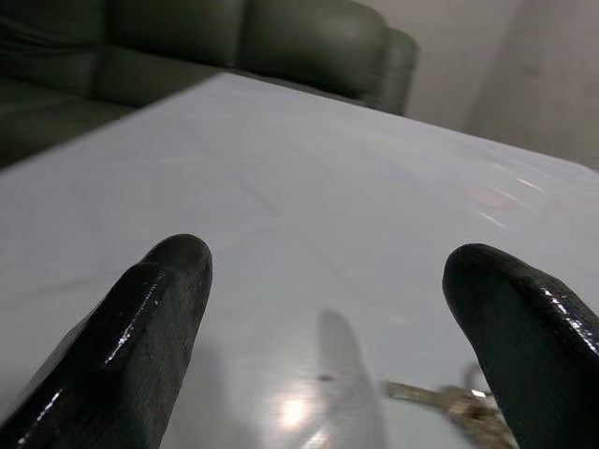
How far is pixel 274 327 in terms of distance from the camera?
0.569 ft

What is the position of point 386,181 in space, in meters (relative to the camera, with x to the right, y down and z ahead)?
(0.085, -0.040, 0.404)

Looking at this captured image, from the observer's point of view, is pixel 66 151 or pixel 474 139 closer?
pixel 66 151

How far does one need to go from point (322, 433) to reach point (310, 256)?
4.58 inches

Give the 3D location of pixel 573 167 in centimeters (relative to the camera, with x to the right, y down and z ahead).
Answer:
(53.7, -10.4, 76.4)

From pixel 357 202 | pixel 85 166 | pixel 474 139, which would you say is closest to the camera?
pixel 85 166

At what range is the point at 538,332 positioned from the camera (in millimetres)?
67

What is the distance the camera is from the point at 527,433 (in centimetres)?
7.0

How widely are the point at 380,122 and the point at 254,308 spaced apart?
1.986 feet

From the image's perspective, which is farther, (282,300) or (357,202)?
(357,202)

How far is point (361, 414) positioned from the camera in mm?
145

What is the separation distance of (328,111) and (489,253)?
62.6 cm

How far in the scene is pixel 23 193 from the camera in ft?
0.706

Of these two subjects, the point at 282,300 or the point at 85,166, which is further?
the point at 85,166

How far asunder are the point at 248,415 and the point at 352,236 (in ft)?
0.537

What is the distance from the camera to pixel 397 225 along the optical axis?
1.026 feet

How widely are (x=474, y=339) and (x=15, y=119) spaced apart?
125.9 centimetres

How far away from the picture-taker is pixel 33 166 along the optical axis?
0.245 metres

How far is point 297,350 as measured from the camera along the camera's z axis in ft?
0.542

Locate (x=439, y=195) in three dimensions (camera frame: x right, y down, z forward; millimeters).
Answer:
(144, -27, 410)

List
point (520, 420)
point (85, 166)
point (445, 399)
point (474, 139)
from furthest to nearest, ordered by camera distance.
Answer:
point (474, 139), point (85, 166), point (445, 399), point (520, 420)

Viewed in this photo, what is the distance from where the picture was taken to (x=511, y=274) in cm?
7.8

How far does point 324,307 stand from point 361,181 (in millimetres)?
212
